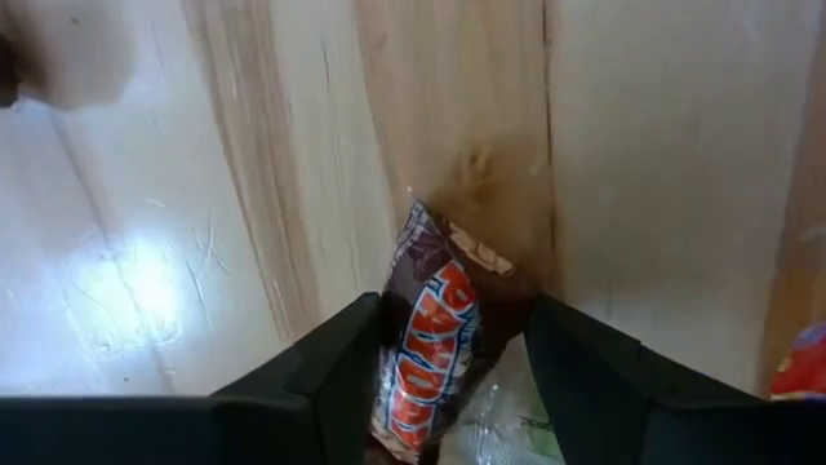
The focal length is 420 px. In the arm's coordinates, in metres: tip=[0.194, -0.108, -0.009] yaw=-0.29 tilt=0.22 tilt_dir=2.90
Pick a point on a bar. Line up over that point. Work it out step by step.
Bar: pixel (433, 348)
Going straight down, the gripper lands at: (455, 309)
Offset right in the image ≈ -0.003 m
Offset up in the image ≈ -0.002 m
Image right, in the arm's axes = (cos(yaw), sin(yaw)) = (cos(-0.29), sin(-0.29)) = (0.958, -0.286)
Image up, in the arm's axes = (-sin(yaw), cos(yaw)) = (0.286, 0.958)
Move = offset right * image right + offset up * image up = -0.003 * (0.958, -0.286) + (-0.002) * (0.286, 0.958) = (-0.003, -0.001) m
New position = tip + move = (0.194, -0.108) + (-0.003, -0.001) = (0.191, -0.109) m
Length of the move = sqrt((-0.003)^2 + (-0.001)^2) = 0.003 m
Lined up to begin with (within 0.02 m)? 0.003 < 0.02, so yes
